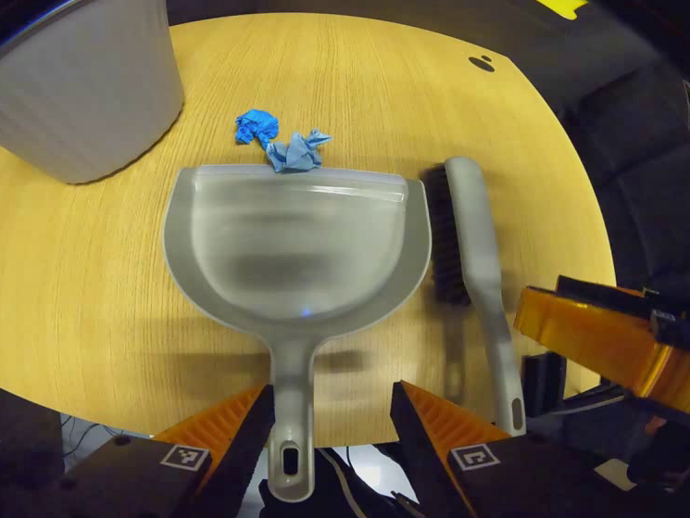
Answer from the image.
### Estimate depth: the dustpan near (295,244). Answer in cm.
22.1

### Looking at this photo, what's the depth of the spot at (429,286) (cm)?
24.1

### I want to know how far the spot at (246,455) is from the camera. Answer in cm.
8.3

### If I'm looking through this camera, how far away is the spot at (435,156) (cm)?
28.9

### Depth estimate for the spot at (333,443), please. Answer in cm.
19.6

